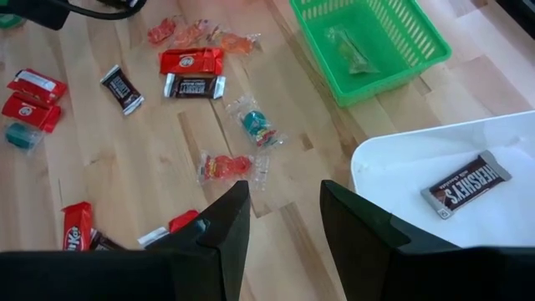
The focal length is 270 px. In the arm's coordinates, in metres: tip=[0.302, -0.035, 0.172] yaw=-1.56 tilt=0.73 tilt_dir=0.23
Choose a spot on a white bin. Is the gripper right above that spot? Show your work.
White bin: pixel (402, 162)
Spot straight below the gripper: (310, 228)
Gap right in the image: about 0.094 m
Gap up in the image: about 0.062 m
Image right, in the arm's axes = (cos(yaw), sin(yaw)) = (cos(-1.56), sin(-1.56)) = (0.011, -1.000)
Image up, in the arm's axes = (-sin(yaw), cos(yaw)) = (1.000, 0.011)
Move = gap right * image right + gap up * image up = 0.094 * (0.011, -1.000) + 0.062 * (1.000, 0.011) = (0.063, -0.093) m
Goal = tip + move = (0.302, -0.035) + (0.063, -0.093) = (0.365, -0.128) m
Distance to move = sqrt(0.063^2 + (-0.093)^2) = 0.112 m
Lined up (within 0.02 m)? 0.112 >= 0.02, so no
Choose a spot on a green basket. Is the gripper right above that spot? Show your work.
Green basket: pixel (390, 29)
Spot straight below the gripper: (310, 228)
Gap right in the image: about 0.102 m
Gap up in the image: about 0.216 m
Image right, in the arm's axes = (cos(yaw), sin(yaw)) = (cos(-1.56), sin(-1.56)) = (0.011, -1.000)
Image up, in the arm's axes = (-sin(yaw), cos(yaw)) = (1.000, 0.011)
Move = gap right * image right + gap up * image up = 0.102 * (0.011, -1.000) + 0.216 * (1.000, 0.011) = (0.217, -0.100) m
Goal = tip + move = (0.302, -0.035) + (0.217, -0.100) = (0.519, -0.135) m
Distance to move = sqrt(0.217^2 + (-0.100)^2) = 0.239 m
Lined up (within 0.02 m)? 0.239 >= 0.02, so no
